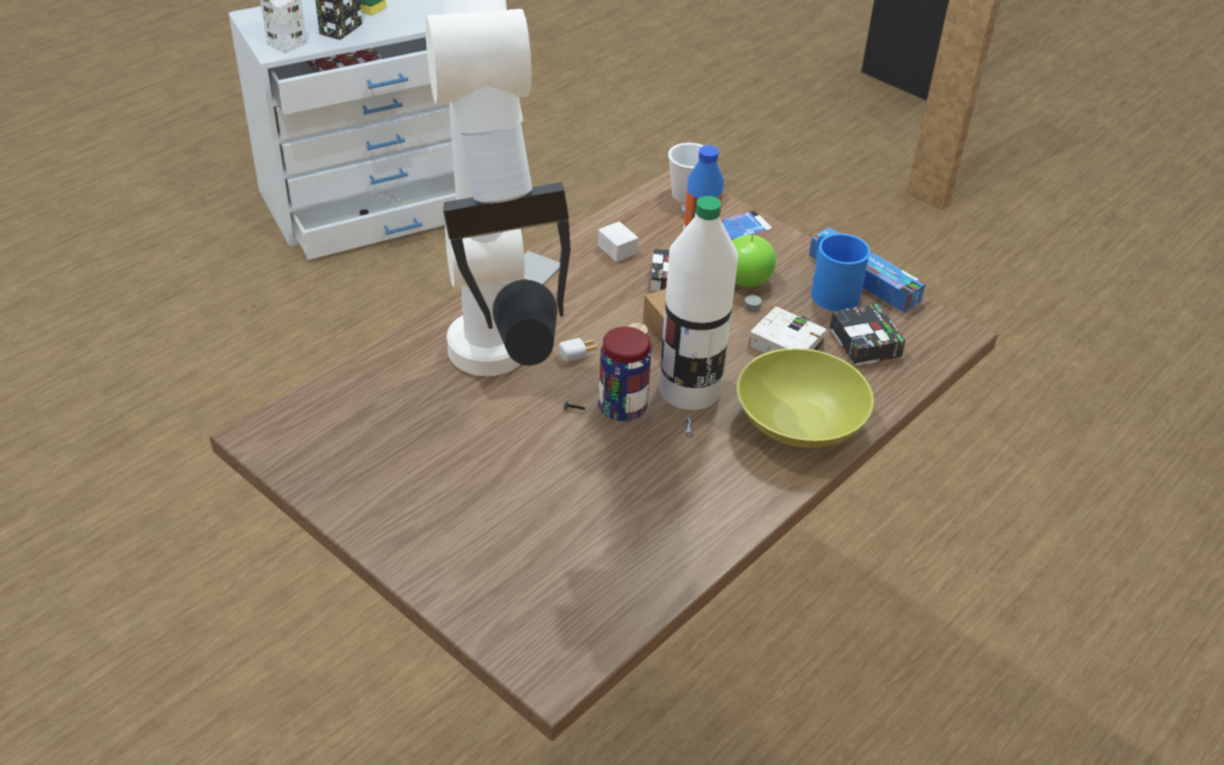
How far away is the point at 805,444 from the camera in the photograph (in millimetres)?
1696

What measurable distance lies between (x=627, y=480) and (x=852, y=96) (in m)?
2.948

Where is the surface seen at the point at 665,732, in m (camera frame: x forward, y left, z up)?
(2.498, -0.101, -0.668)

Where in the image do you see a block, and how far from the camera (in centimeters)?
(618,241), 202.6 centimeters

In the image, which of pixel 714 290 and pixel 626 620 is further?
pixel 714 290

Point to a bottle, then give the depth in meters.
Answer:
(698, 310), 1.680 meters

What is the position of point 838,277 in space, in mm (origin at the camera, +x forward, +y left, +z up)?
(1928, -333, 154)

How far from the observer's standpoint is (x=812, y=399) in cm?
181.5

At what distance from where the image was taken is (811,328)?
1893 mm

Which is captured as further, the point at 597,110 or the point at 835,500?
the point at 597,110

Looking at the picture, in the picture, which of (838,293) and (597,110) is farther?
(597,110)

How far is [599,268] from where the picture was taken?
2.028 m

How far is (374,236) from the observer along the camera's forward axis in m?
3.585

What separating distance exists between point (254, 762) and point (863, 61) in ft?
10.092

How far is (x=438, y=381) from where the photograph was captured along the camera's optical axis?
182.2 centimetres

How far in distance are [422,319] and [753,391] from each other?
0.499m

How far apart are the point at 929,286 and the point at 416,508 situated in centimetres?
226.5

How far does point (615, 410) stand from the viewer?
69.13 inches

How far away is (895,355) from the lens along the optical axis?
1.888 metres
